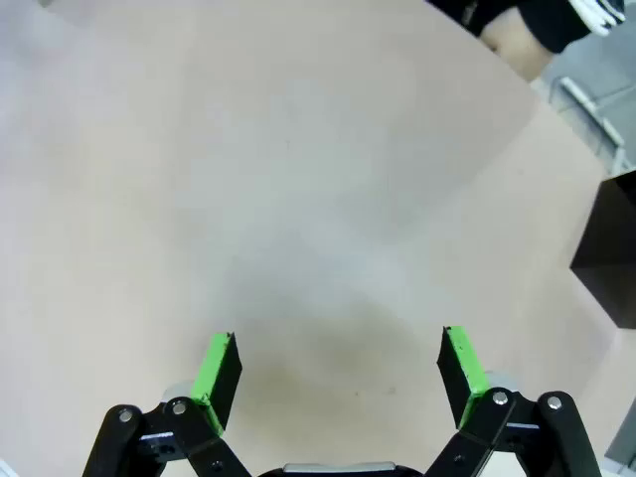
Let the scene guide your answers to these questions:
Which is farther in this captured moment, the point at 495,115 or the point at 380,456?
the point at 495,115

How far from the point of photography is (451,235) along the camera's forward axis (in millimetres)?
266

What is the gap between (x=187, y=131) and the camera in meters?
0.250

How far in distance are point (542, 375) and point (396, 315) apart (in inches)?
6.16

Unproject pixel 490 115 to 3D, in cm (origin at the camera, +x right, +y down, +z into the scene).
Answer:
(15.2, -11.6, 28.2)

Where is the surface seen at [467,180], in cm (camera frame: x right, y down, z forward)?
(12.0, -5.3, 27.2)

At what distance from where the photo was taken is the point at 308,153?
25.9 cm

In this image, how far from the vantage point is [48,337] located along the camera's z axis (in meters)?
0.221

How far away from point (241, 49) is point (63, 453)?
37.0cm

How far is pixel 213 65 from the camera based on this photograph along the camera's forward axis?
0.844ft

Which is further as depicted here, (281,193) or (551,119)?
(551,119)

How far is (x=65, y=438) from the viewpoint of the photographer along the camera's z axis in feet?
0.701

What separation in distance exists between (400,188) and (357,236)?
50mm

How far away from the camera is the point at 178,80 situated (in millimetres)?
253

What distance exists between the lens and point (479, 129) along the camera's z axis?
27.9 cm

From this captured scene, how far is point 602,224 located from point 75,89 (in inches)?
19.13
